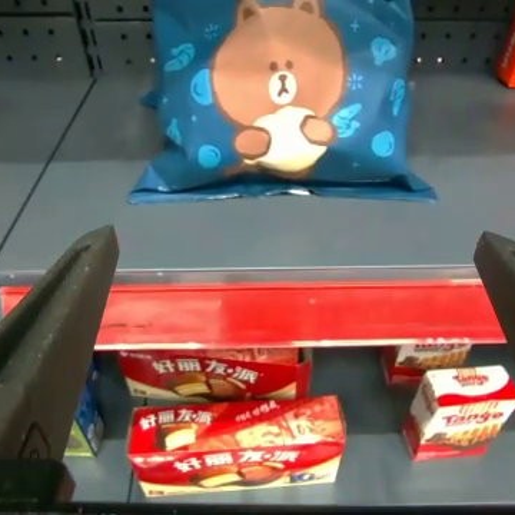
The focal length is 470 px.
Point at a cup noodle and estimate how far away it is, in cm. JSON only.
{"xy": [251, 444], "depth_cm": 52.3}
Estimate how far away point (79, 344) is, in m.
0.100
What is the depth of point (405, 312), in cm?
29.0
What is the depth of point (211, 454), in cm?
52.1
